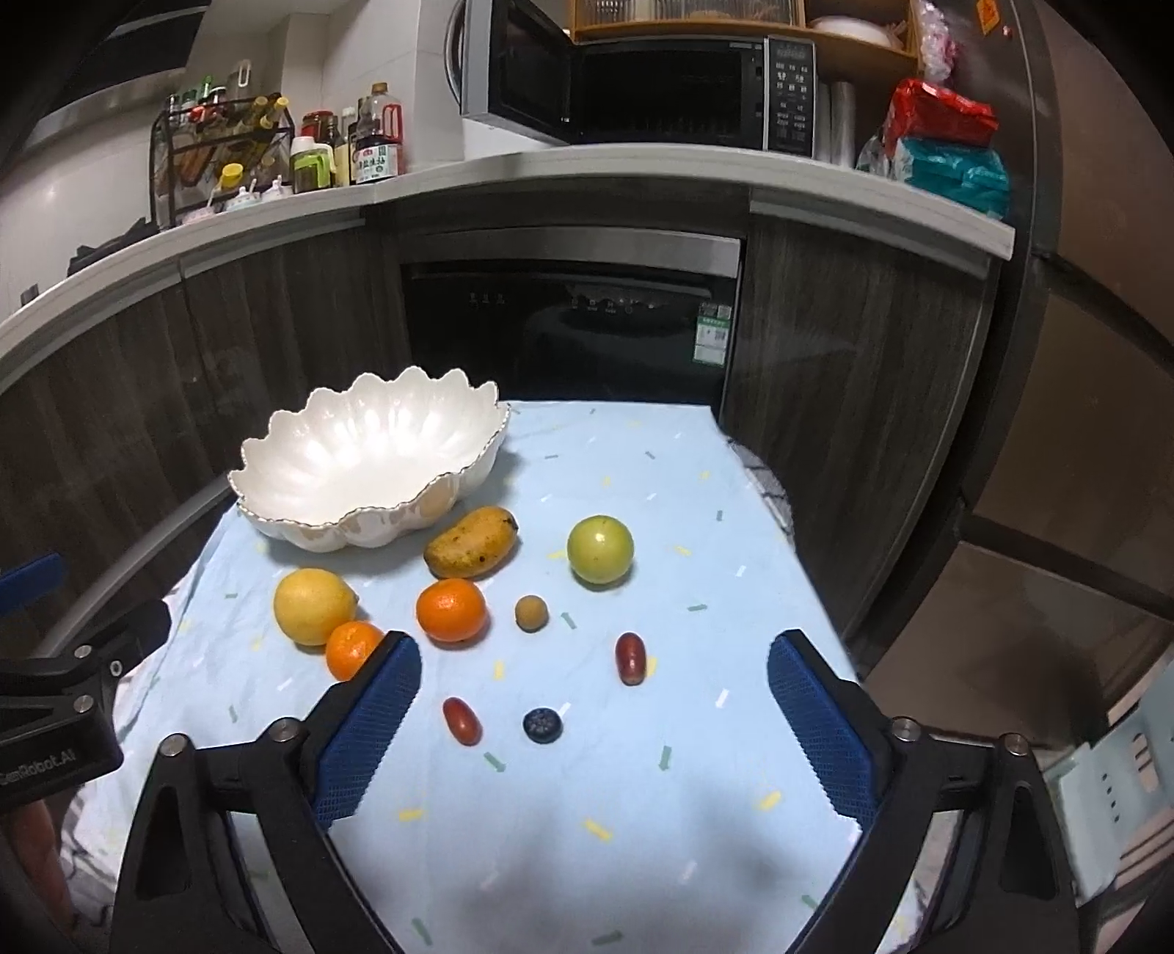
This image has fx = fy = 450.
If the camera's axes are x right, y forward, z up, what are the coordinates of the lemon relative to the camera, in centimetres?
-18.1, 25.0, -6.5
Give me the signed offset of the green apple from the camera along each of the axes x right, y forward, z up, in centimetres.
0.6, 30.7, -2.8
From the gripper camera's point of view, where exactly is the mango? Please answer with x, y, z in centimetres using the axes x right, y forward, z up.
-8.8, 32.1, -2.6
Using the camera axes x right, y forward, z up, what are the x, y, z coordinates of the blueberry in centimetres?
-2.7, 22.8, -11.9
